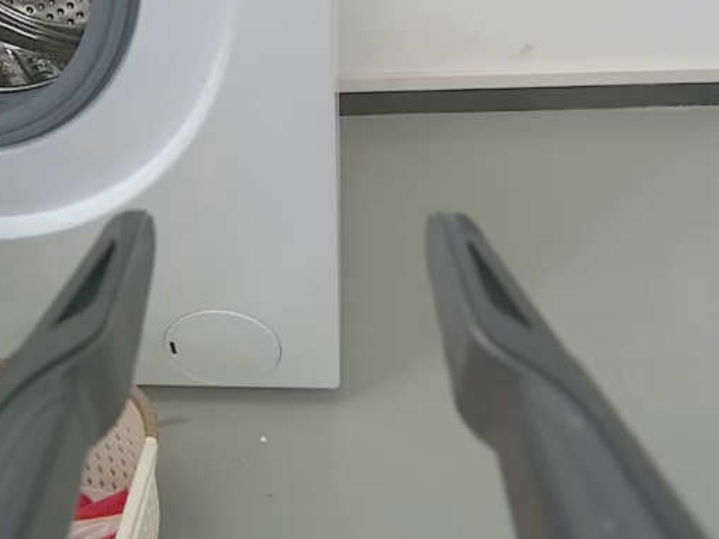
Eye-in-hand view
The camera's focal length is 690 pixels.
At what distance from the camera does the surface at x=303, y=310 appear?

The camera is 63.6 cm from the surface at x=303, y=310.

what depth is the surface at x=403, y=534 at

64.5 cm from the camera.

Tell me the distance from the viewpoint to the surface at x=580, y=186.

Depth: 102.6 cm.

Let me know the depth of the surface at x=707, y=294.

Approximately 86.9 cm.

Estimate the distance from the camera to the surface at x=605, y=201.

That's 99.5 cm.

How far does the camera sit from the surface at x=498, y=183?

It's 103.2 cm away.

